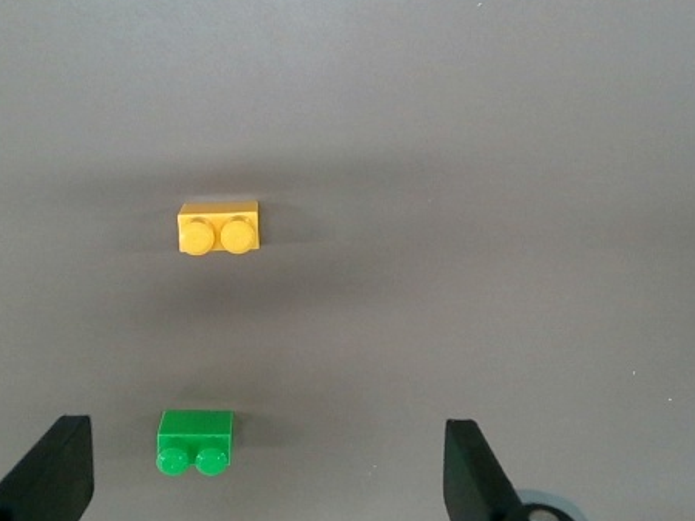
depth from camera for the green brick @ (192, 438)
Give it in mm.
Its depth is about 511 mm.
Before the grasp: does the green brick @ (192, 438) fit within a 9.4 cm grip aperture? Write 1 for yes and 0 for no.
1
